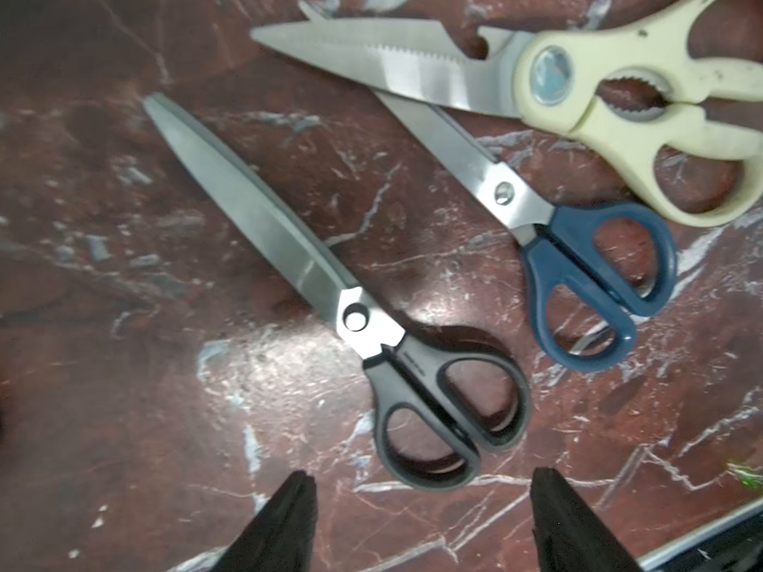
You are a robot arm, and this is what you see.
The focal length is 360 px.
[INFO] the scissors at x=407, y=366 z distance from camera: 13.5 cm
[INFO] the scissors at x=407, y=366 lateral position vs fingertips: left by 0.6 cm
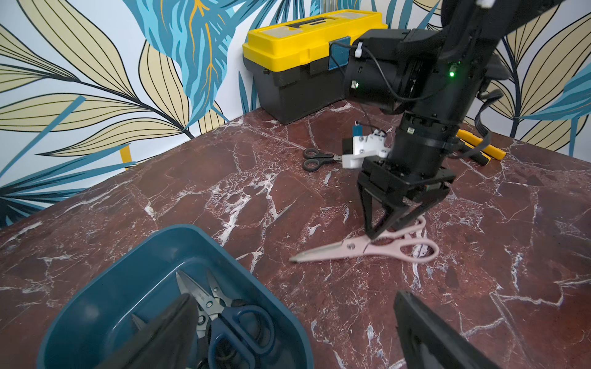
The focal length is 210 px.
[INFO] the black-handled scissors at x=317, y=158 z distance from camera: 43.5 cm
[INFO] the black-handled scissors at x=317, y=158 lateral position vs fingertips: right by 4.7 cm
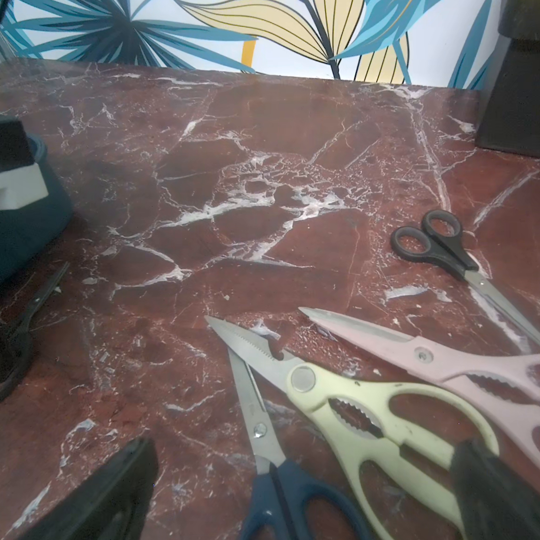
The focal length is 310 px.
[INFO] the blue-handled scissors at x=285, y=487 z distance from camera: 16.6 cm
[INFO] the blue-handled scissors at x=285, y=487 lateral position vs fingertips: left by 0.9 cm
